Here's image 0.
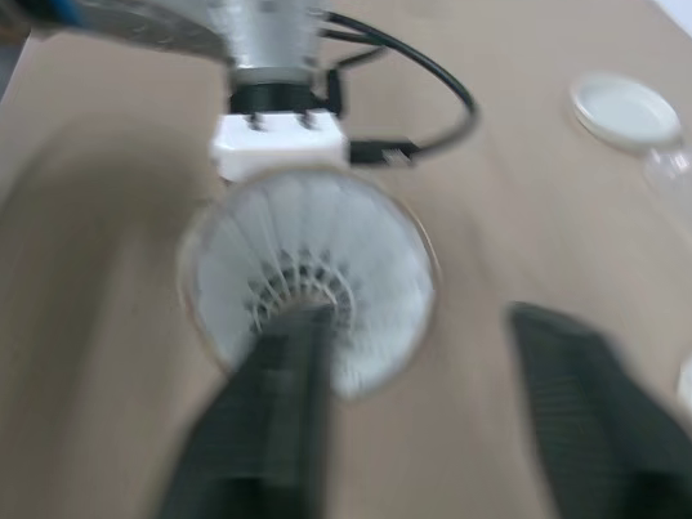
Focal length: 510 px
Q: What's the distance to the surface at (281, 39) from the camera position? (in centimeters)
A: 24.4 cm
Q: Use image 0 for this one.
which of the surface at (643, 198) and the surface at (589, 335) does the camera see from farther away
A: the surface at (643, 198)
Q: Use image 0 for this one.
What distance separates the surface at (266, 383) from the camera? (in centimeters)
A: 6.8 cm
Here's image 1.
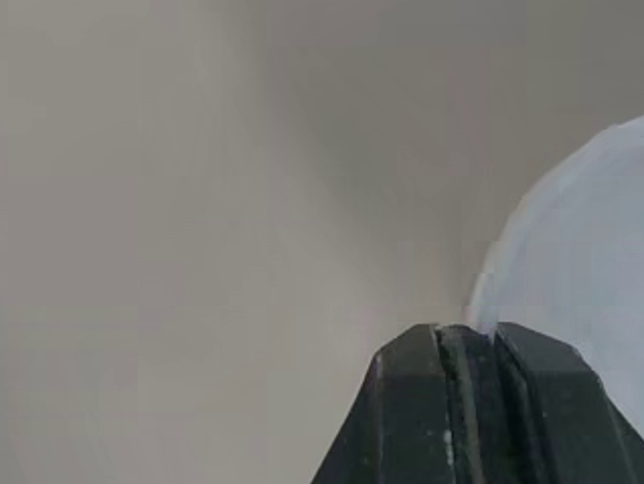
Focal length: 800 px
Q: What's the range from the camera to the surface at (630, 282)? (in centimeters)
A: 11.6 cm
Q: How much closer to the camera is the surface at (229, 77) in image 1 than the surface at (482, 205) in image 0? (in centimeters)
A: 24.6 cm
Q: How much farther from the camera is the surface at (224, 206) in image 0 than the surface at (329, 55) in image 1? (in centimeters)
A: 3.9 cm
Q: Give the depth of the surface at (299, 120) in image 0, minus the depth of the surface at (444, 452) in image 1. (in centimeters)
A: 14.1 cm
